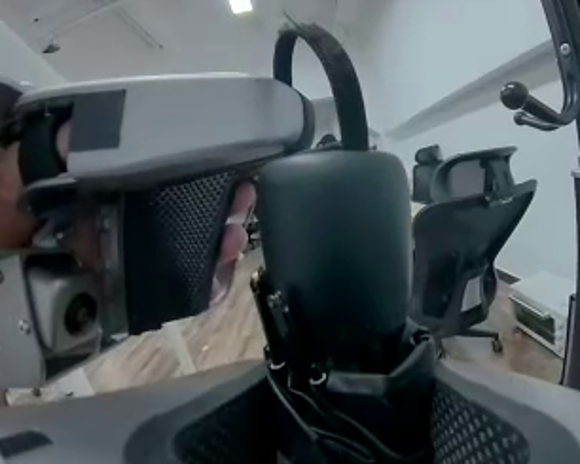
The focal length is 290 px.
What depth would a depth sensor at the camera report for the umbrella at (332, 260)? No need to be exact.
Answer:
About 9 cm.
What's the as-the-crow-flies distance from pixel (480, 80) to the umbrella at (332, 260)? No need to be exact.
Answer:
About 200 cm.
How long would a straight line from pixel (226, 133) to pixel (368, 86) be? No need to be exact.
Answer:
About 404 cm.
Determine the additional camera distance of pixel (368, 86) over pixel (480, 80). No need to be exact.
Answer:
About 208 cm.
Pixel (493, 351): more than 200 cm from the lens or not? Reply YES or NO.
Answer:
NO.
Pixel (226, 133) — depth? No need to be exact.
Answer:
About 9 cm.
